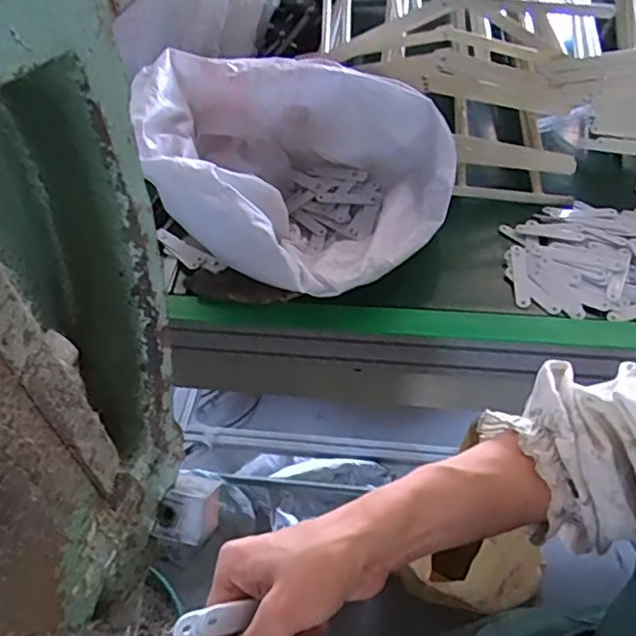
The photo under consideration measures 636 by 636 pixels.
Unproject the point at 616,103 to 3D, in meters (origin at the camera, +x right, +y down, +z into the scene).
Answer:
(0.427, -0.307, 0.853)

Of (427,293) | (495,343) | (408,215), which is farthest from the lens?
(427,293)

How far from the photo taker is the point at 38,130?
16.8 cm

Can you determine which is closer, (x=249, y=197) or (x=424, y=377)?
(x=249, y=197)

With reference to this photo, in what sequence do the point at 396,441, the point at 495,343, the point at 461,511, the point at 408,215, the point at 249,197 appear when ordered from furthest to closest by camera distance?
the point at 396,441
the point at 408,215
the point at 495,343
the point at 249,197
the point at 461,511

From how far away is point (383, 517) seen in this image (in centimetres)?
32.2

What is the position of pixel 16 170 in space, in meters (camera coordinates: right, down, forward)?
(-0.088, -0.043, 0.174)

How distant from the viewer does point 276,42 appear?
3.498ft

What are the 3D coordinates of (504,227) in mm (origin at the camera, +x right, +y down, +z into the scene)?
(266, -129, 851)

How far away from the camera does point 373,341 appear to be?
29.26 inches

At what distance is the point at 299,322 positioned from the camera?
75.0 cm

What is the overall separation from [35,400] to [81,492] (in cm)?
3.8

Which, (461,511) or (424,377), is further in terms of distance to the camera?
(424,377)

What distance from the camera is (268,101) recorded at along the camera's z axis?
758 millimetres

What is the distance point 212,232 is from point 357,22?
2.991 feet

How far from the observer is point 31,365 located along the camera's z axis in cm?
13.7

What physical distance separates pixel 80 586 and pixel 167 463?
2.50 inches

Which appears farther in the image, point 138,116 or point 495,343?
point 495,343

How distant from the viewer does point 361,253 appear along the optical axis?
0.717 meters

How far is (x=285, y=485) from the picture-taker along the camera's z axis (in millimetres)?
1336

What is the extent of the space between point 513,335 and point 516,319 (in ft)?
0.083

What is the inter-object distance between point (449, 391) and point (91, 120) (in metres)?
0.747

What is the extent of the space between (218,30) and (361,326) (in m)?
0.603
